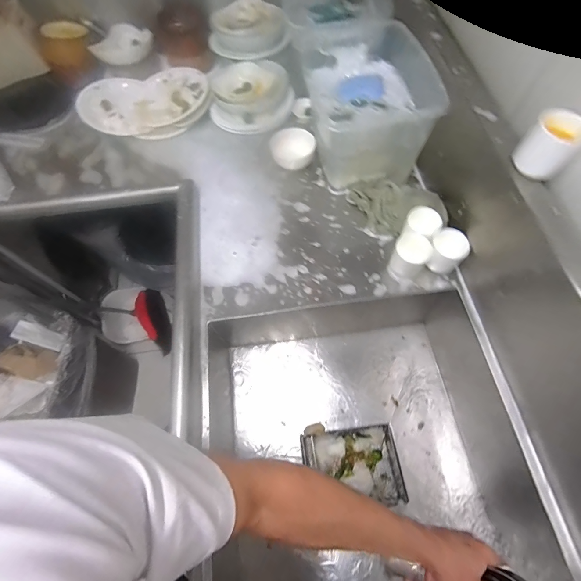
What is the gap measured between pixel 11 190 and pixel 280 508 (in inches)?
38.09

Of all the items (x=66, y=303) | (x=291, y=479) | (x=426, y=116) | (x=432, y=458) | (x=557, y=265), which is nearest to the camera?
(x=291, y=479)

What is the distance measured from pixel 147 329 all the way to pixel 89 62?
1032 mm

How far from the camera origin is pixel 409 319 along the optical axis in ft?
2.631

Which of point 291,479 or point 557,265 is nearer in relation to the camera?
point 291,479

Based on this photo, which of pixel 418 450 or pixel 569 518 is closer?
pixel 569 518

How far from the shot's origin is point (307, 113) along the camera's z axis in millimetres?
860

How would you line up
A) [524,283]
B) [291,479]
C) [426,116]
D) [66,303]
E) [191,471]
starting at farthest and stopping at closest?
[66,303], [426,116], [524,283], [291,479], [191,471]

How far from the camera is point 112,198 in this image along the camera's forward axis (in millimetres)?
710

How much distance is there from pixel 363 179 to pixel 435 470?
66.3 centimetres

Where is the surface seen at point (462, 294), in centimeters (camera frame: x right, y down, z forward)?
(33.9, 0.8, 62.4)

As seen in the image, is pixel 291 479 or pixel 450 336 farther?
pixel 450 336

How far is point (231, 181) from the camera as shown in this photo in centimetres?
80.0

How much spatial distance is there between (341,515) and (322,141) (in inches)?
26.70

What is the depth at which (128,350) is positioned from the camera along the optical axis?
1480 mm

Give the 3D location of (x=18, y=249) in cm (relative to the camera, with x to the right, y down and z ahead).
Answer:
(-95.1, -14.3, 110.7)

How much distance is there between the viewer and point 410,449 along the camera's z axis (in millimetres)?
701

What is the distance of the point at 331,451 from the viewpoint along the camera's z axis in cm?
74.3

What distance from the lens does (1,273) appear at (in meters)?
0.999

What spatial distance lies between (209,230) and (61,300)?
86.4cm

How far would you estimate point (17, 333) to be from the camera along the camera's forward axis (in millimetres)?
974

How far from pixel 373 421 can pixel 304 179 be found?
0.601m

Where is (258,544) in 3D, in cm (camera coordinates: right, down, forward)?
(-6.6, 52.3, 65.0)
